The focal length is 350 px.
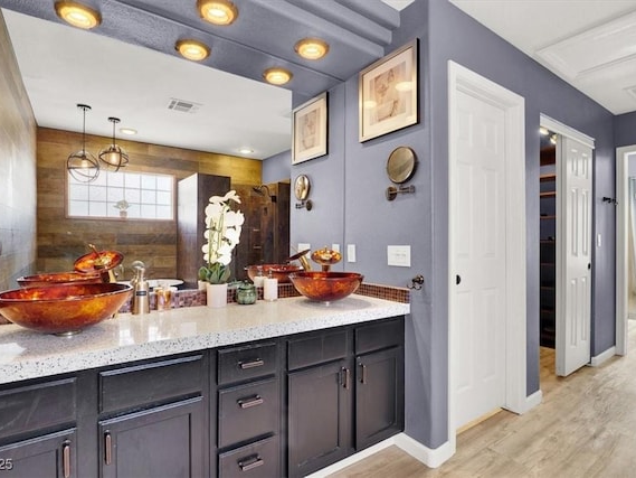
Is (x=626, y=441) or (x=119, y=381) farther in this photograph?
(x=626, y=441)

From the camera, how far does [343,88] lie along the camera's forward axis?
2.55 m

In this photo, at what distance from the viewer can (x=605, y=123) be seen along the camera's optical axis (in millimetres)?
3846

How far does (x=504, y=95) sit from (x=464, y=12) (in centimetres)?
62

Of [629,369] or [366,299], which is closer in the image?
[366,299]

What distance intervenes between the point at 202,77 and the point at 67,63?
32.5 inches

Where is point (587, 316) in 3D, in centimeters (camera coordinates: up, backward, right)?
(-76, -357, 266)

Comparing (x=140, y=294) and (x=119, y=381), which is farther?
(x=140, y=294)

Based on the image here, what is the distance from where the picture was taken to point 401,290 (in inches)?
84.4

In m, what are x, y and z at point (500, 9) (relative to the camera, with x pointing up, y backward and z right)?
(1.40, -2.19, 1.11)

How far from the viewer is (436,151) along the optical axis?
203cm

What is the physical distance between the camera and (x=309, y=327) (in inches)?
66.3

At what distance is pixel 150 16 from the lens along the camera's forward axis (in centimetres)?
168

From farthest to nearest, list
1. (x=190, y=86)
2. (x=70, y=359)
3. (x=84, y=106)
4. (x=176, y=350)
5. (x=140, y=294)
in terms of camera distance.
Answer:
(x=190, y=86), (x=84, y=106), (x=140, y=294), (x=176, y=350), (x=70, y=359)

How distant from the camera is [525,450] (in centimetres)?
215

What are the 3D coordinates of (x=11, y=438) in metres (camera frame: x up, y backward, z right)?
(-0.61, -1.05, -0.94)

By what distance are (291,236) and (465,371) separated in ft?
4.86

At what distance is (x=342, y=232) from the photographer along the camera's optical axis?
255 centimetres

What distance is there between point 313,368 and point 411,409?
789 millimetres

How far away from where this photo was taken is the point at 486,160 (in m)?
2.53

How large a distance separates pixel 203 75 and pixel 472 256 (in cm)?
225

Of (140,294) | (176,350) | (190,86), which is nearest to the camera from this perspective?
(176,350)

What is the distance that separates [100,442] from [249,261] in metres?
1.19
